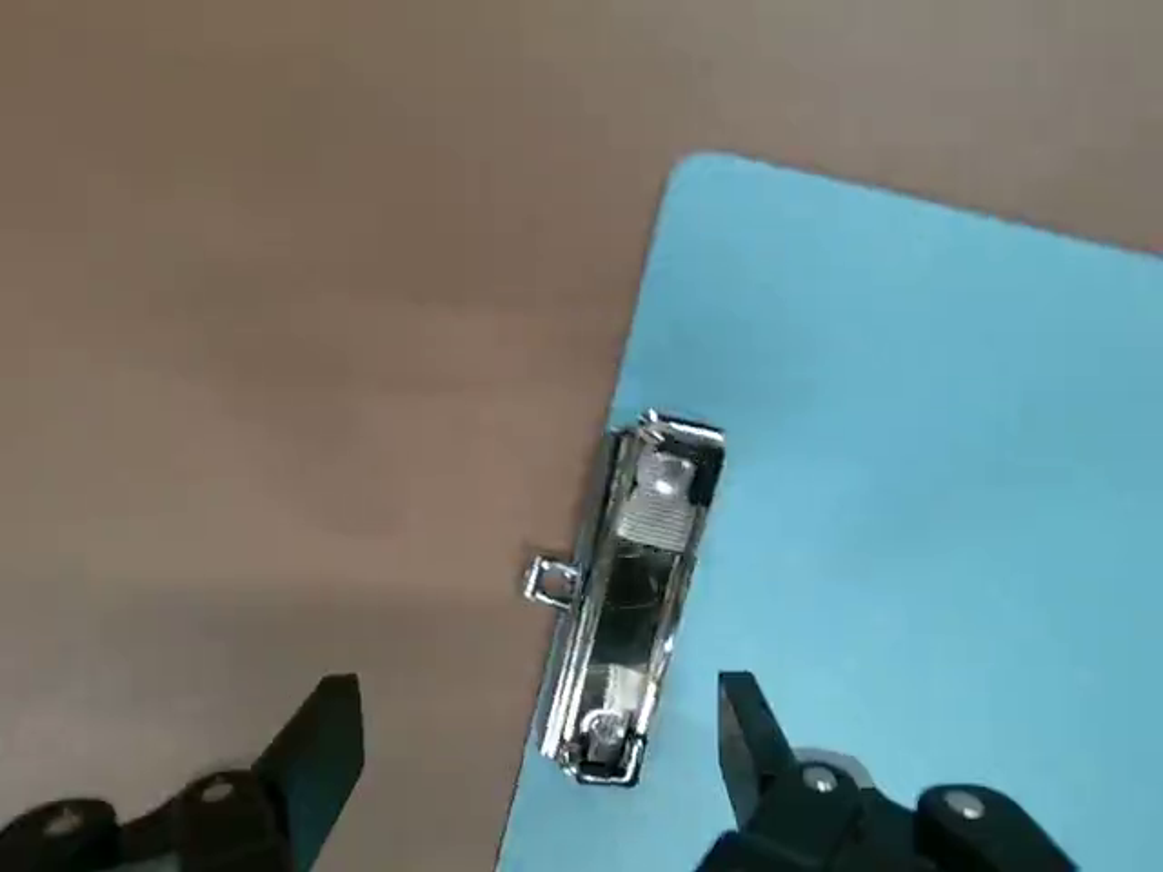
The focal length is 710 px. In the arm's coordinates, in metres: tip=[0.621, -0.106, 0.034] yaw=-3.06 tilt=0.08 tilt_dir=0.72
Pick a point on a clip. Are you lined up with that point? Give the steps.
Clip: at (636, 602)
Going straight down, the gripper lands at: (556, 637)
Error right in the image ≈ 0.020 m
Error up in the image ≈ 0.011 m
Image right, in the arm's axes = (cos(yaw), sin(yaw)) = (cos(-3.06), sin(-3.06)) = (-0.997, -0.082)
Image up, in the arm's axes = (-sin(yaw), cos(yaw)) = (0.082, -0.997)
Move = error right · image right + error up · image up = 0.020 · (-0.997, -0.082) + 0.011 · (0.082, -0.997) = (-0.019, -0.013) m
Target = tip + move = (0.621, -0.106) + (-0.019, -0.013) = (0.602, -0.119) m
Length of the move = √((-0.019)² + (-0.013)²) = 0.023 m
Lined up (within 0.02 m)? 0.023 ≥ 0.02, so no
